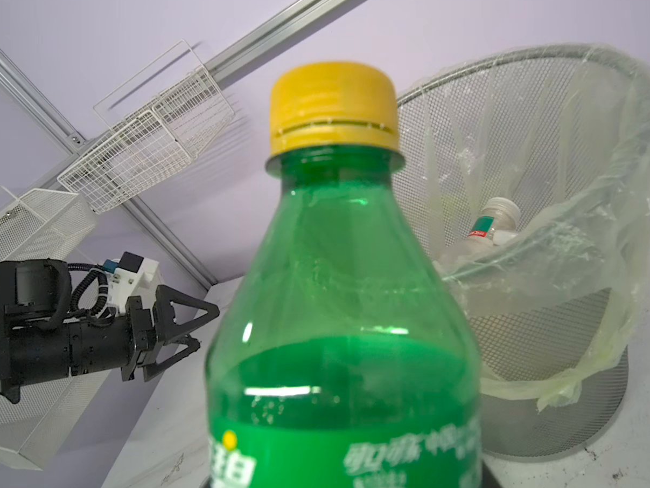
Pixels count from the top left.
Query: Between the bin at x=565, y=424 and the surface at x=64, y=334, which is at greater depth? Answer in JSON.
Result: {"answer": "surface at x=64, y=334"}
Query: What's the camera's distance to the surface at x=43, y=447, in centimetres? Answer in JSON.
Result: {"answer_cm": 53.5}
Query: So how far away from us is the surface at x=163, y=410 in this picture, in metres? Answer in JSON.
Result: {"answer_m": 0.710}
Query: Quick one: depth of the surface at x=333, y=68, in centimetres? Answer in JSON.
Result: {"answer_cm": 7.6}
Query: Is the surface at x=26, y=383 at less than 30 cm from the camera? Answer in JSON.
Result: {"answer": false}
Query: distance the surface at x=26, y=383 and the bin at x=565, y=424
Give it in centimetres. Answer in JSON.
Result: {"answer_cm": 51.6}
